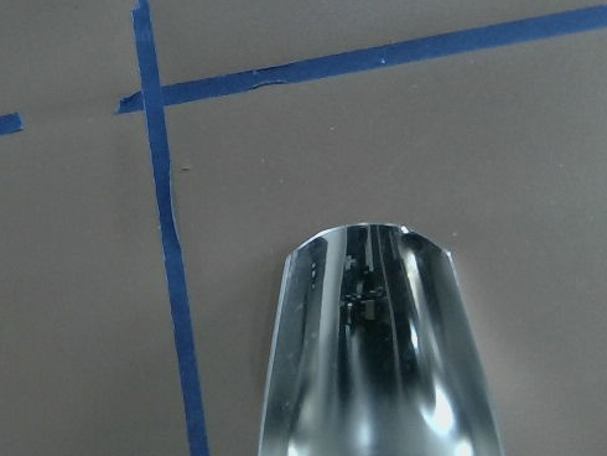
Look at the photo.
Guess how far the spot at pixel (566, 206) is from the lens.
26.0 cm.
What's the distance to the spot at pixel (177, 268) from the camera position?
28.4 cm.
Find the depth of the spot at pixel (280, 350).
27.1 cm.
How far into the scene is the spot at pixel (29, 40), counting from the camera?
28.9 cm.
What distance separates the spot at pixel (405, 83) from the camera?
26.6 cm.
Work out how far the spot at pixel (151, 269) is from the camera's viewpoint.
28.6 cm.
